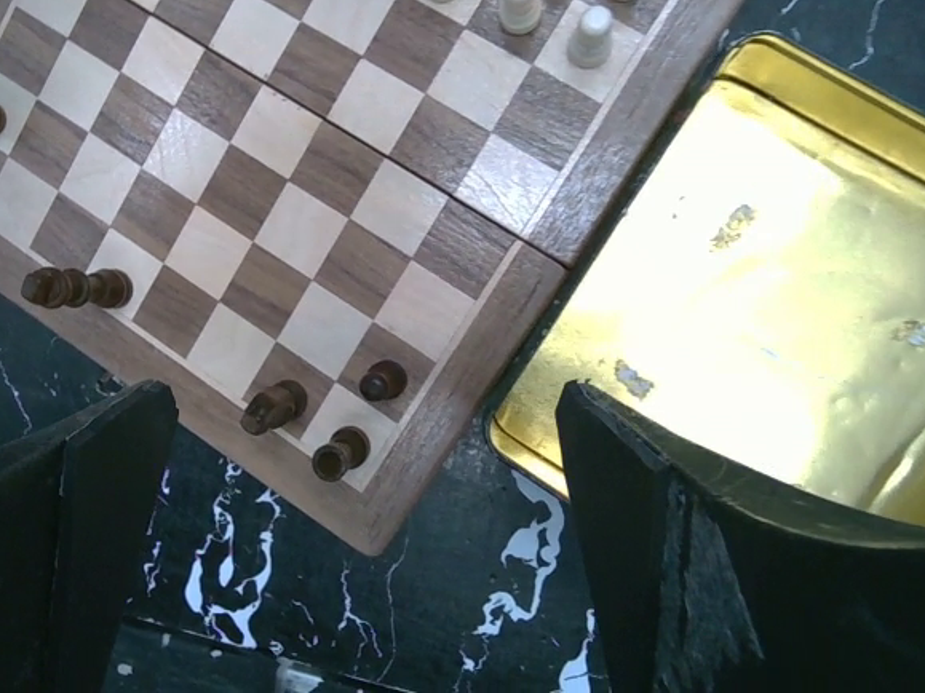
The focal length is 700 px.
the board at (x=313, y=269) side relative to gripper (left/right)	Left.
fingers closest to the dark pawn at (x=342, y=454) or the gold tray at (x=817, y=310)	The dark pawn.
the board at (x=313, y=269) camera distance	0.285 m.
